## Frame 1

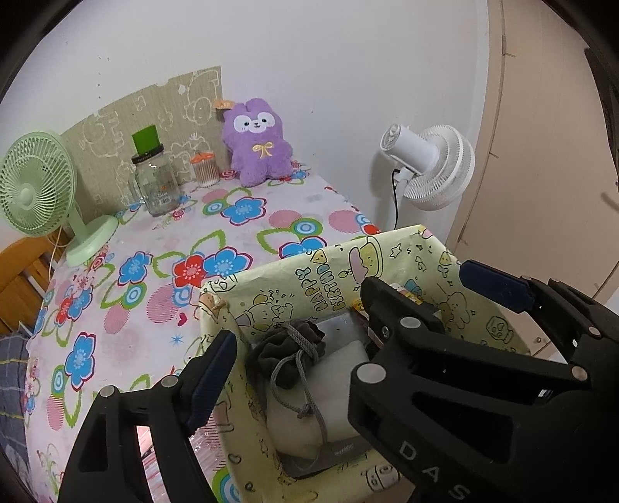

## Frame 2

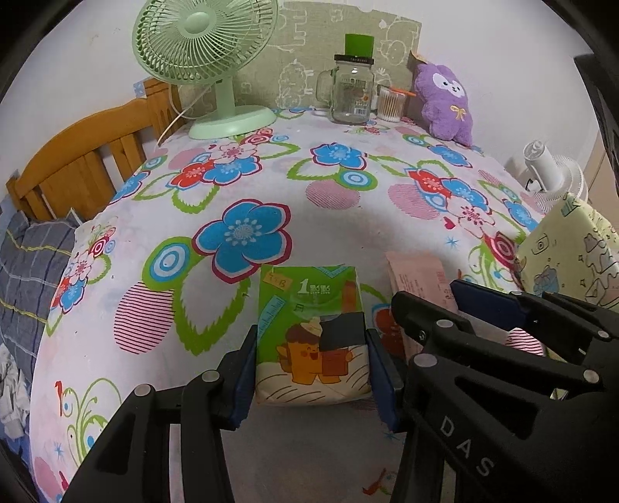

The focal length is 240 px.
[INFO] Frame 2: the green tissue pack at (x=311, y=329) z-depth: 10.6 cm
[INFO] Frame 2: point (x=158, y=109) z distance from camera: 36.1 cm
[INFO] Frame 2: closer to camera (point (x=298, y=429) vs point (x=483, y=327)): Point (x=298, y=429)
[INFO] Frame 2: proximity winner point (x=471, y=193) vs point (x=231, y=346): Point (x=231, y=346)
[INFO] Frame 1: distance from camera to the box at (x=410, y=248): 20.5 cm
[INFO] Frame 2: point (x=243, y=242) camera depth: 18.2 cm
